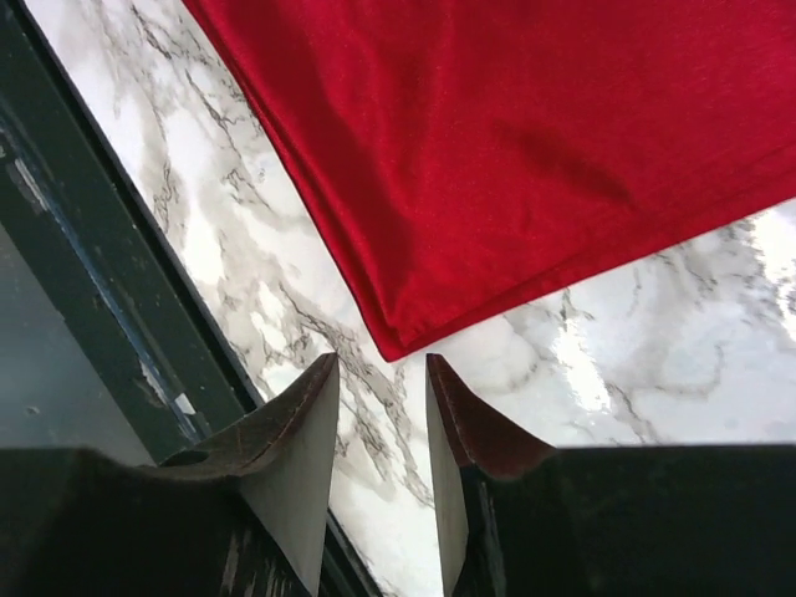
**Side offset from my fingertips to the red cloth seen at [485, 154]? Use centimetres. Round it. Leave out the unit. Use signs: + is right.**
+4

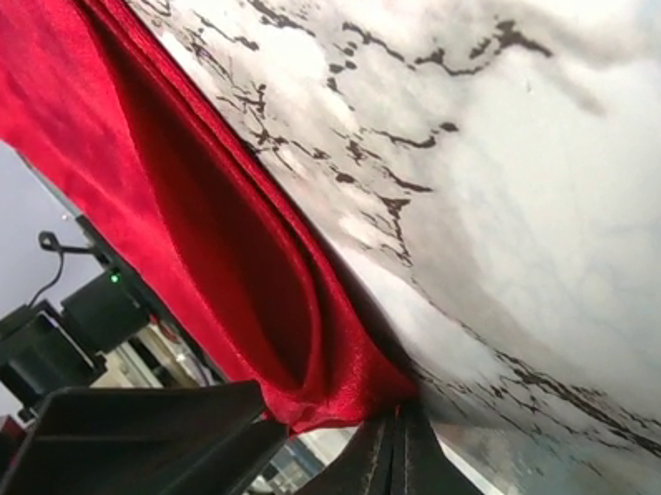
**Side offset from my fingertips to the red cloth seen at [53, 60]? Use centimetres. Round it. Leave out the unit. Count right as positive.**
-9

